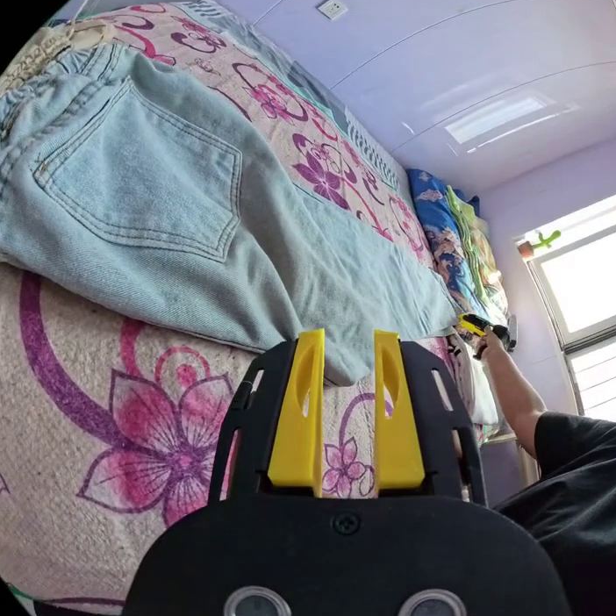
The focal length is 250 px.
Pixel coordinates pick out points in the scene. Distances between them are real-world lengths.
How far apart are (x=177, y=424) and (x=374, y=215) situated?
2.109 ft

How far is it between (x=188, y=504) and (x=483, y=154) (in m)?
2.003

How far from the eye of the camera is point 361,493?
22.8 cm

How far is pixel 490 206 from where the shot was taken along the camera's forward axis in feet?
4.603

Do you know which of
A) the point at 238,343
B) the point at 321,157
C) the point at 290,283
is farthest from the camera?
the point at 321,157

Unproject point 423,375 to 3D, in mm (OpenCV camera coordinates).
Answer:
(44, 26, 85)

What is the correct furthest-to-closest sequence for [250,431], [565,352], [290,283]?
[565,352] → [290,283] → [250,431]

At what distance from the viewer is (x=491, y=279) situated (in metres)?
0.996

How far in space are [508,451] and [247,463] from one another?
4.378 feet

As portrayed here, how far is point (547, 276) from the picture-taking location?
1.055 meters

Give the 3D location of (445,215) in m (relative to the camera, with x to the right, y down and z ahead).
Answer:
(0.672, -0.487, 1.074)

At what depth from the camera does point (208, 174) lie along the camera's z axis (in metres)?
0.212

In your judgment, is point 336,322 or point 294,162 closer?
point 336,322

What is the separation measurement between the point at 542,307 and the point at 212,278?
1.652 meters

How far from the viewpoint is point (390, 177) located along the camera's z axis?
109.8 cm

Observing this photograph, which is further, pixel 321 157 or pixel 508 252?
pixel 508 252

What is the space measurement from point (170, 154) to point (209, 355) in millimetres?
183

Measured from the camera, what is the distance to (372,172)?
85.7cm

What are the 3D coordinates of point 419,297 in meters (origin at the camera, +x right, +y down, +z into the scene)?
(0.308, -0.032, 0.637)

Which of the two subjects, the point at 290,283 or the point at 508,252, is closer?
the point at 290,283

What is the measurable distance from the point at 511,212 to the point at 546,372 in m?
1.121

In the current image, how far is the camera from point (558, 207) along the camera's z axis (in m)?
1.016

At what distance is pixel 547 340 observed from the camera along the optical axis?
95.2 cm
